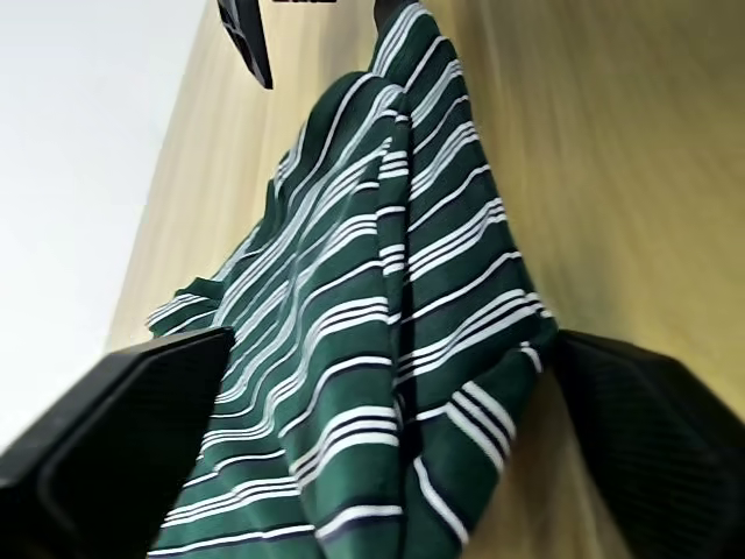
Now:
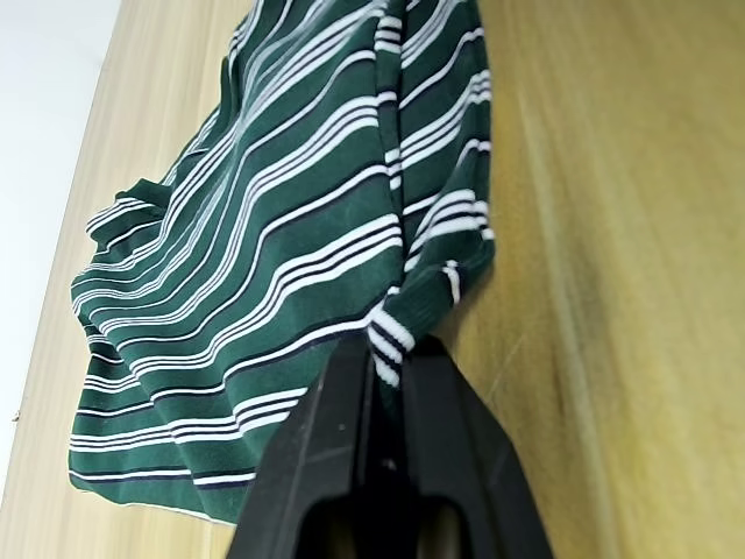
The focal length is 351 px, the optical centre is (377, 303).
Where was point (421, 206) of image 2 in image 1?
moved
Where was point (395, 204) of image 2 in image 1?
moved
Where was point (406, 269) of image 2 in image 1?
[421, 418]
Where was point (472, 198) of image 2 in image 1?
moved
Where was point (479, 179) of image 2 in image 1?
moved
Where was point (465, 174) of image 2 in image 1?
moved
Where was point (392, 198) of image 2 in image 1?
moved
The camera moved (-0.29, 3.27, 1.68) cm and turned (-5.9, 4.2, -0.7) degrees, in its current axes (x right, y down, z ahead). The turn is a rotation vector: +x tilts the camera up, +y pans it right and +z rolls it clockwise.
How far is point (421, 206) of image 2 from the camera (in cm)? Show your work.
Same point in image 1: it moved, so can't triangulate
Estimated depth ~ 9.8 cm
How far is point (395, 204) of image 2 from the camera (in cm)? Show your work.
Same point in image 1: it moved, so can't triangulate
Estimated depth ~ 9.9 cm
